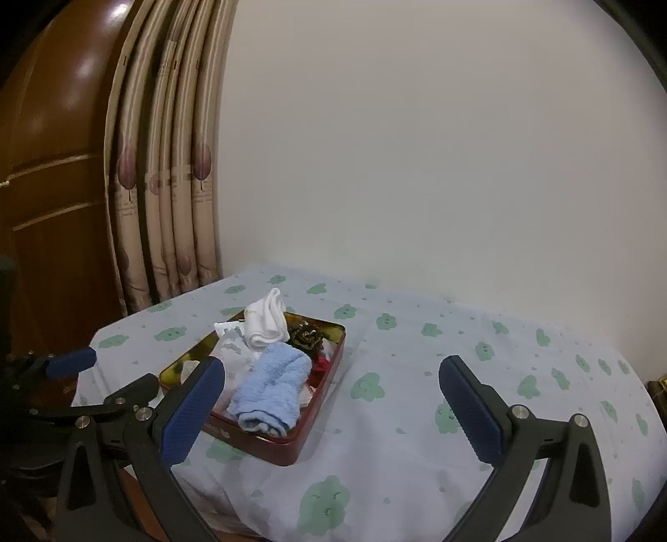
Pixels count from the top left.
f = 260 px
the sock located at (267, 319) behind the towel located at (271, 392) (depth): 9.1 cm
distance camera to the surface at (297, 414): 22.1 cm
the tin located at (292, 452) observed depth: 20.6 cm
